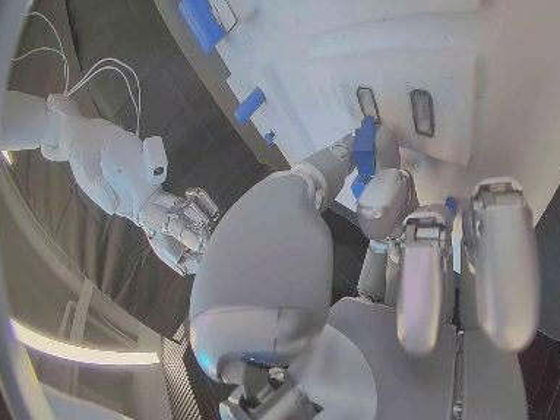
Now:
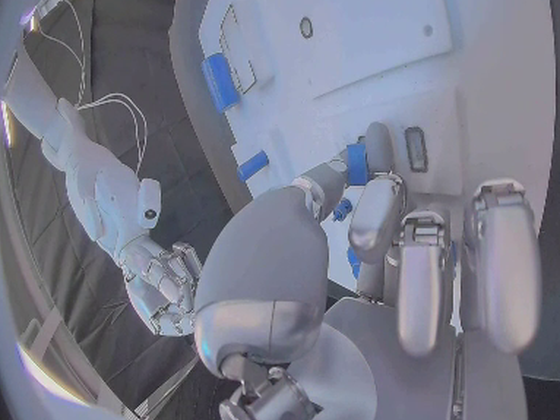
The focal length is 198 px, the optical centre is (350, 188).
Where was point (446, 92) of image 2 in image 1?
[465, 59]
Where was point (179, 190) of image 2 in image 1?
[182, 122]
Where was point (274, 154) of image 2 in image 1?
[270, 91]
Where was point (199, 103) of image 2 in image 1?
[188, 36]
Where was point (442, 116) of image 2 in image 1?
[457, 85]
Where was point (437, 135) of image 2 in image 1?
[449, 104]
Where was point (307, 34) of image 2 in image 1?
out of view
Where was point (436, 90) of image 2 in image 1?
[453, 51]
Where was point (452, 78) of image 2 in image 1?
[475, 41]
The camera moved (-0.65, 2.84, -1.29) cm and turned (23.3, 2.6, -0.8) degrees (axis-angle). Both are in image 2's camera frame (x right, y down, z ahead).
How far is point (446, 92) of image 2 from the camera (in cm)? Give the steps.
In image 1: (465, 59)
Lens distortion: too large to triangulate
Estimated depth: about 9.1 cm
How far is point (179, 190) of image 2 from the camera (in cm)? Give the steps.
In image 1: (182, 122)
Lens distortion: too large to triangulate
Estimated depth: about 76.6 cm
